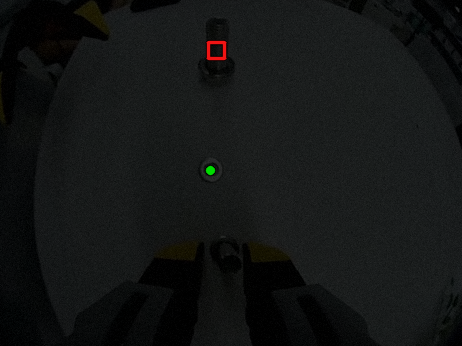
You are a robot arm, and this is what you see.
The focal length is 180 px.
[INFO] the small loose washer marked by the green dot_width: 0.7 inches
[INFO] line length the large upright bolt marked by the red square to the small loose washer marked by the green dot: 4.0 inches
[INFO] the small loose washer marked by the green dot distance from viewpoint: 5.6 inches
